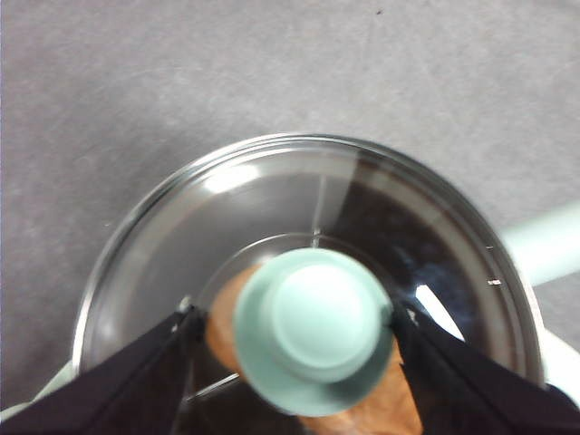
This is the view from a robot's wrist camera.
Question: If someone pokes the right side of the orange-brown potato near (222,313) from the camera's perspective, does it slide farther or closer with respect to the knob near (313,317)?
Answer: farther

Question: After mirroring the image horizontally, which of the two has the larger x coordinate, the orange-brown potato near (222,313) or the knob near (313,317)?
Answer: the orange-brown potato

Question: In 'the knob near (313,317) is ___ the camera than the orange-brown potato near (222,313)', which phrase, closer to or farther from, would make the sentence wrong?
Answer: farther from

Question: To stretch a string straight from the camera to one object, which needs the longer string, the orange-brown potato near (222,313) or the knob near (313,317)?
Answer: the orange-brown potato

